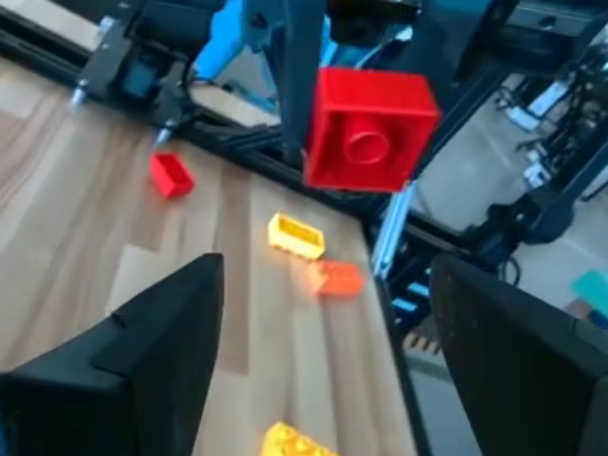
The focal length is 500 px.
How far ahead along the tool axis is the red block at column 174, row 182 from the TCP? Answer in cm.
40.3 cm in the pointing direction.

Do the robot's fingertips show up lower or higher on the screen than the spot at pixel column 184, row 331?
In the picture, the robot's fingertips appear higher than the spot at pixel column 184, row 331.

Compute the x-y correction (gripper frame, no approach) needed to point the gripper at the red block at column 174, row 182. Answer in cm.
You'd move 13.6 cm to the left and 11.3 cm down.

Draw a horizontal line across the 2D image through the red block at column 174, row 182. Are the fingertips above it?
No.

